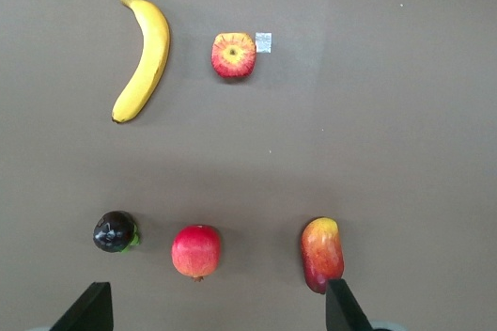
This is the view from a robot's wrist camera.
[INFO] the fruit located at <319, 243> distance along gripper axis (millimetres): 382
[INFO] the banana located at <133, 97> lateral side relative to the gripper: left
[INFO] the fruit located at <319, 243> horizontal offset from tool tip (millimetres; count right as positive): 125
[INFO] fingertips to the apple located at <234, 48> (millimetres): 391
[INFO] the banana up/down offset (gripper frame) (millimetres; count down as positive): -108
[INFO] approach-axis distance from fingertips to the banana (millimetres): 386
